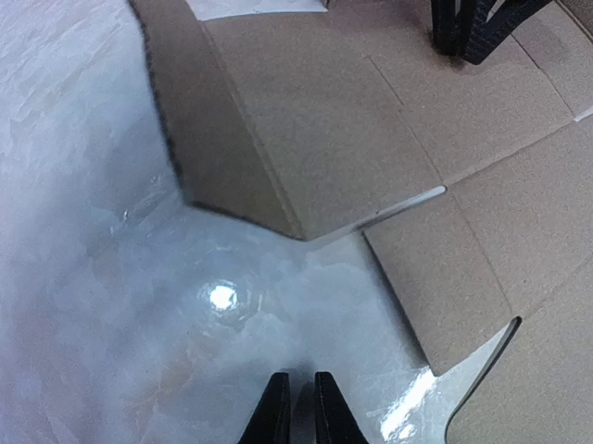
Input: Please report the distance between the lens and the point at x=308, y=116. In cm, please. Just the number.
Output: 12.1
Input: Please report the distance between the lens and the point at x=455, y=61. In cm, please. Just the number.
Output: 13.3
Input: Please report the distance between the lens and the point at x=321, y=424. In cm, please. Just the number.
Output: 7.9
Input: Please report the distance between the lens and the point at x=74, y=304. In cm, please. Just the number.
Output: 10.0
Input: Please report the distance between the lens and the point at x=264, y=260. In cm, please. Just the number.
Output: 10.7
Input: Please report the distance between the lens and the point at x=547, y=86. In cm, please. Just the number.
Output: 13.5
